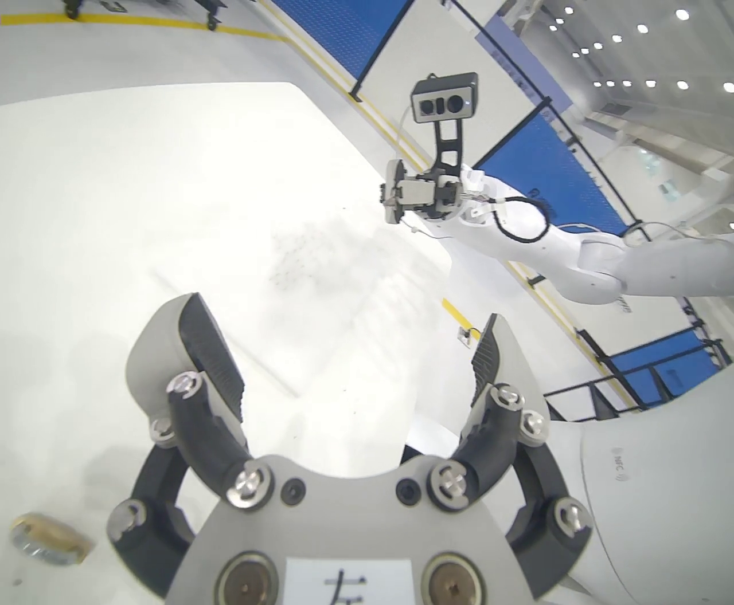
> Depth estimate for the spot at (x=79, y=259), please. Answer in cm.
approx. 22.9 centimeters
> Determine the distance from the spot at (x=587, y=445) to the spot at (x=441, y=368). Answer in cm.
approx. 130.3 centimeters
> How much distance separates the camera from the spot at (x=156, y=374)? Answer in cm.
approx. 8.0 centimeters
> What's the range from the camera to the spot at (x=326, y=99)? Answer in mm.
approx. 2237 millimeters
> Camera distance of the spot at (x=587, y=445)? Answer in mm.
approx. 319 millimeters
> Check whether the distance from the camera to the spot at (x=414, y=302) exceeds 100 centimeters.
no
